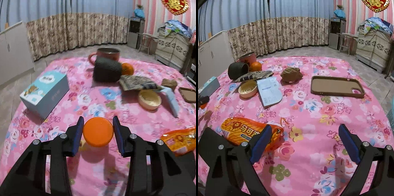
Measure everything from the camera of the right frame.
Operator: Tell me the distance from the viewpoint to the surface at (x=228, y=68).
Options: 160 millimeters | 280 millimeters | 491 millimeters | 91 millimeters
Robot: 280 millimeters
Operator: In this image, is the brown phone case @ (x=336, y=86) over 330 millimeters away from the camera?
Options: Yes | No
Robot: No
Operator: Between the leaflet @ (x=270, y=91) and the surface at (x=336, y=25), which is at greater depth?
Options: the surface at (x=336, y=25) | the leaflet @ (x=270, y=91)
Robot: the surface at (x=336, y=25)
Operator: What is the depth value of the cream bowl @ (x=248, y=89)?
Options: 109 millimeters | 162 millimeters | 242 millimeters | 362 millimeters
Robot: 242 millimeters
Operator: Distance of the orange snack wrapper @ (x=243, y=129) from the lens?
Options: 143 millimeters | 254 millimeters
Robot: 143 millimeters
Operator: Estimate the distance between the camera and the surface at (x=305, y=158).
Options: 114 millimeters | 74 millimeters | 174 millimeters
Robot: 114 millimeters
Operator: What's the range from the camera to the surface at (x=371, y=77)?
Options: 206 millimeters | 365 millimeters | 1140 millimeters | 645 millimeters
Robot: 1140 millimeters
